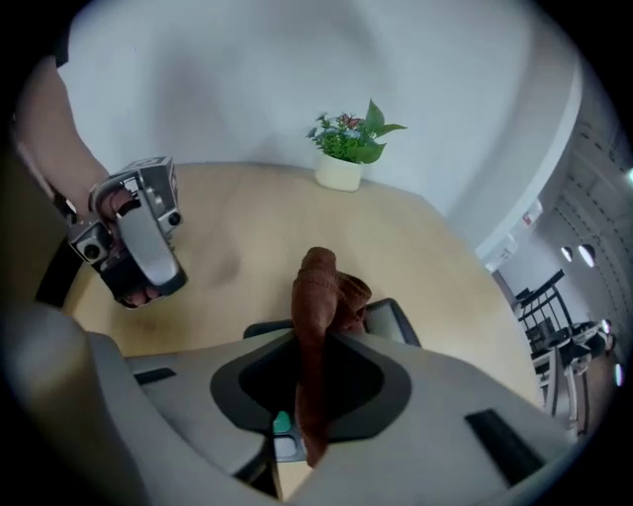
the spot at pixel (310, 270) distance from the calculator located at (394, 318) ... 9.1 centimeters
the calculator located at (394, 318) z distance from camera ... 12.0 centimeters
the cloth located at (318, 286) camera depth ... 10.0 centimeters
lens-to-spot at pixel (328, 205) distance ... 31.4 centimeters
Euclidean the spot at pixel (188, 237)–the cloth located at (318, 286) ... 21.0 centimeters
